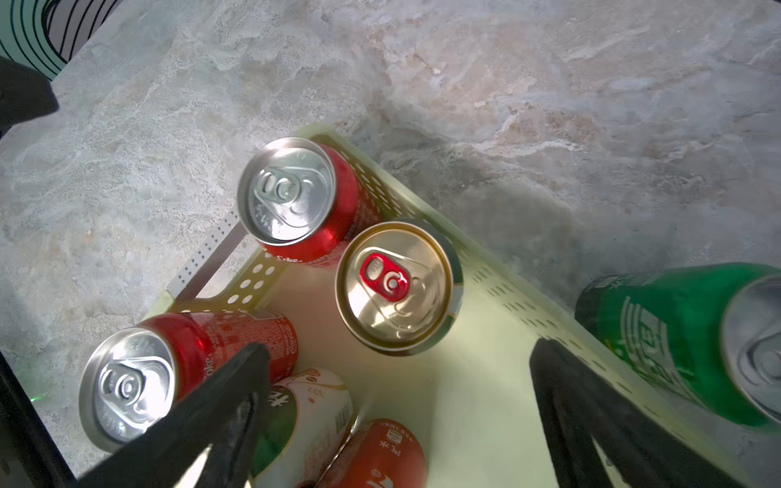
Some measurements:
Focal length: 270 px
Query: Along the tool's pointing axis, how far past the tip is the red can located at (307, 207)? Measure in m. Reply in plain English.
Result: The red can located at (307, 207): 0.069 m.
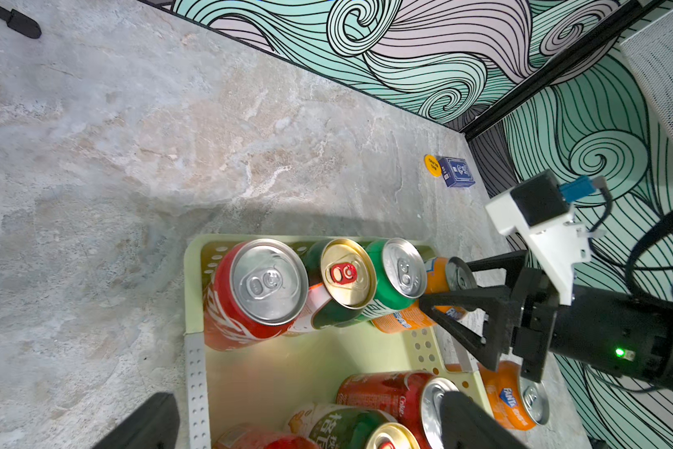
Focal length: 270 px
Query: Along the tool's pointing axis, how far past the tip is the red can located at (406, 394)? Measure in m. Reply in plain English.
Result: The red can located at (406, 394): 0.083 m.
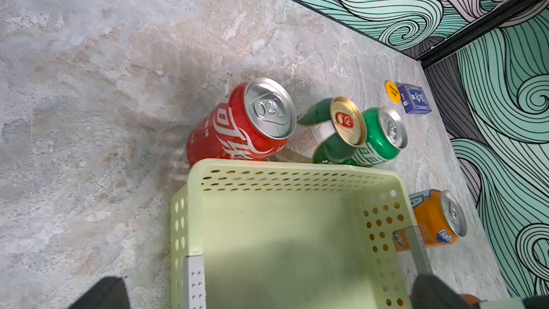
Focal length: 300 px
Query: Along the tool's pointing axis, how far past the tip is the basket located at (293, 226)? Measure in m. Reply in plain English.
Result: The basket located at (293, 226): 0.203 m.
